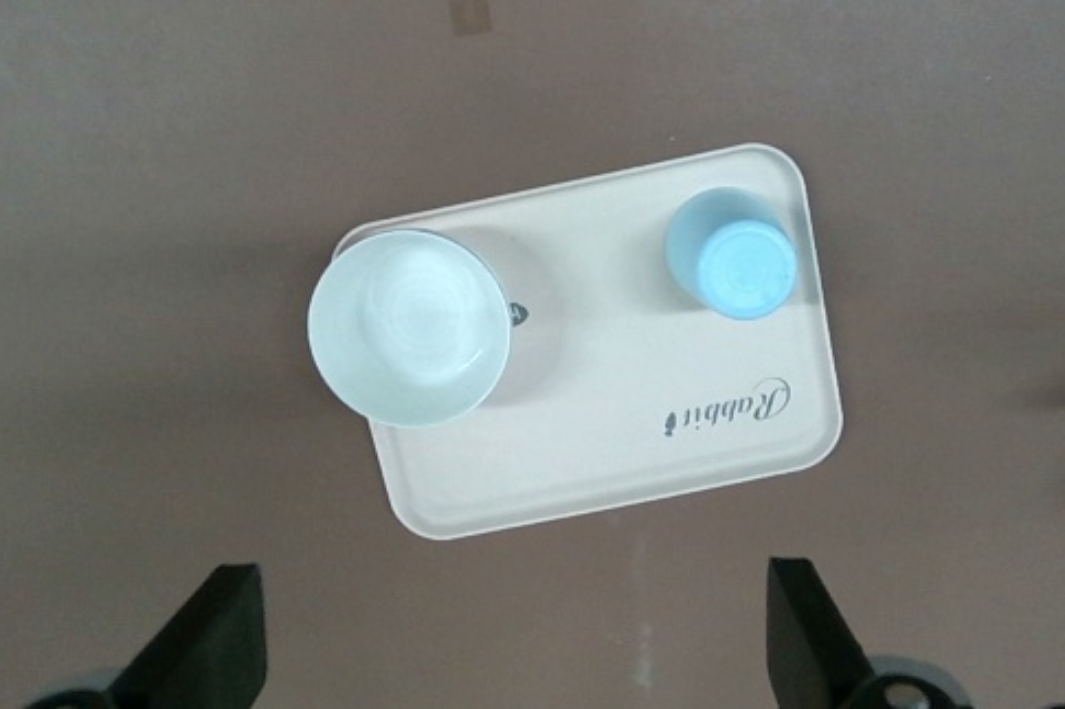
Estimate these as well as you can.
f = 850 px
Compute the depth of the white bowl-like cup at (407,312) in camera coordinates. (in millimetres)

541 millimetres

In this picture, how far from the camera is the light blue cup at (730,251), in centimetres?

46.3 centimetres

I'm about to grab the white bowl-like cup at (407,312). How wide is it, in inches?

4.7 inches

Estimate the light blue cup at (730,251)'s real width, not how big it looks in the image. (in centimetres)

6.4 centimetres

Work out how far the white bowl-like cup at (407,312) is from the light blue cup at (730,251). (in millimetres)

209 millimetres

